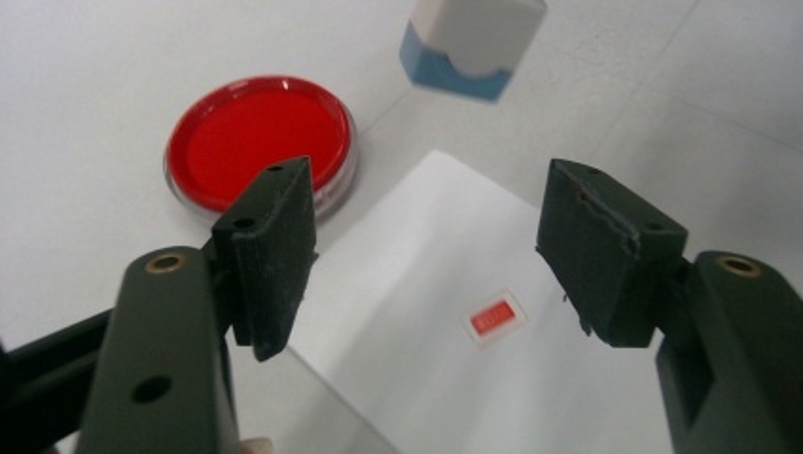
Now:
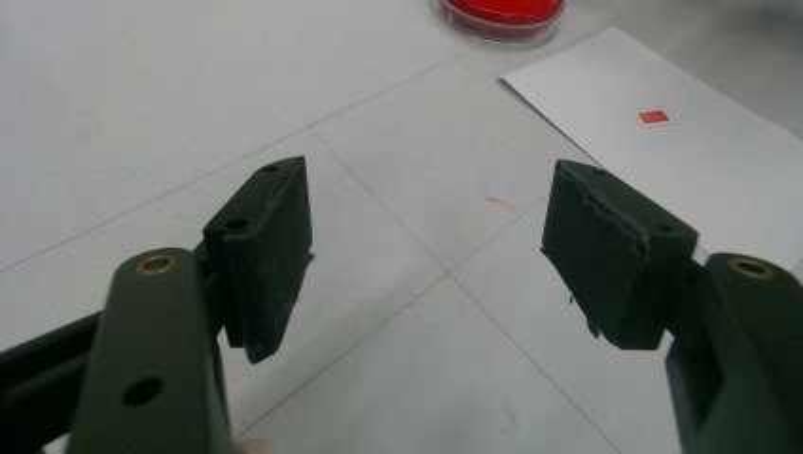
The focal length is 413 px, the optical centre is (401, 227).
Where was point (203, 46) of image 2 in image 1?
out of view
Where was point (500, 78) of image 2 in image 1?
hidden
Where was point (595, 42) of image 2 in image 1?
[412, 184]
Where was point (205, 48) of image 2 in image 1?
out of view
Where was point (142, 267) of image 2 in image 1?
on the gripper
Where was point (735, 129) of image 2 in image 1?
hidden
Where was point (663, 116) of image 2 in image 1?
[507, 308]
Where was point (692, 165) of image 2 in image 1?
[549, 404]
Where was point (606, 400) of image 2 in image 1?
out of view
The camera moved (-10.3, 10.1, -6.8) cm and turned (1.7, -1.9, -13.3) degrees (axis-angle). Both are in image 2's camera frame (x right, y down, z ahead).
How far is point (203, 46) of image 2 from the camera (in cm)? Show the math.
Same point in image 1: out of view, so can't triangulate
Depth ≈ 21.0 cm
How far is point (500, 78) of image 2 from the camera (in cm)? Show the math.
Same point in image 1: hidden, so can't triangulate
Depth ≈ 21.9 cm
